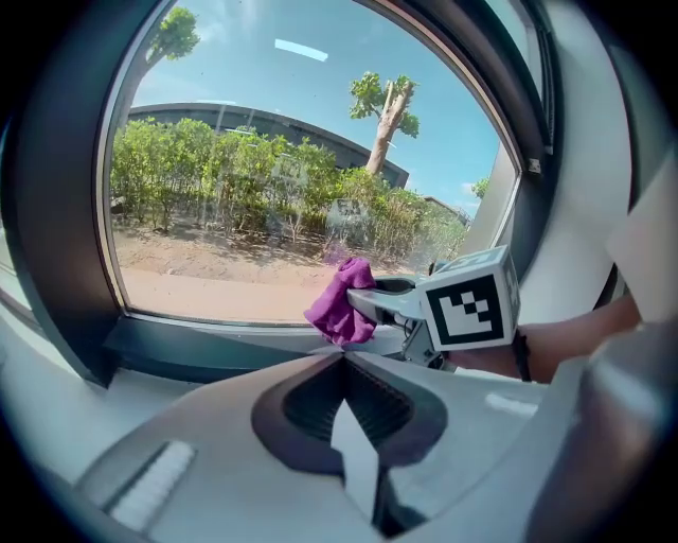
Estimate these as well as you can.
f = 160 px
What's the range from the camera to the purple cloth at [341, 301], in centimeters?
22.4
What's the range from the camera to the surface at [450, 290], in centimeters?
10.3
What's the range from the camera to the surface at [249, 262], in centimeters?
78.0
